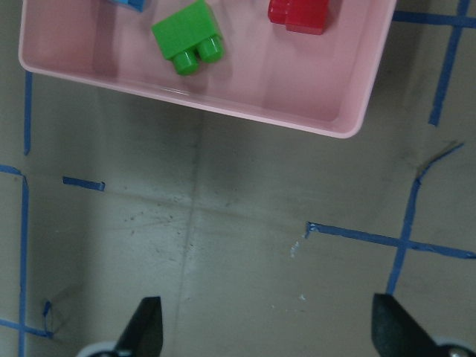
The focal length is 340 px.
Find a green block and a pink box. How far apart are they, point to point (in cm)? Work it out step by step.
Green block: pixel (189, 33), depth ≈ 36.2 cm
Pink box: pixel (281, 77), depth ≈ 38.5 cm
Gap across the image ≈ 10.7 cm
Depth gap = 38.5 - 36.2 = 2.3 cm
Distance = sqrt(gap across the image^2 + depth gap^2) = sqrt(10.7^2 + 2.3^2) = 10.9 cm
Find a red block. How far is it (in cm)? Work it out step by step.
Pixel: (303, 16)
Opposite edges: (268, 17), (326, 17)
Size in the image = 326 - 268 = 58 px
Real size ≈ 5.9 cm
Distance = focal length * real size / size in the image = 340 * 5.9 / 58 = 34.6 cm
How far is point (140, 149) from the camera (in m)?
0.43
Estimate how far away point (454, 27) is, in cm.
34.7
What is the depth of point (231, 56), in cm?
39.1
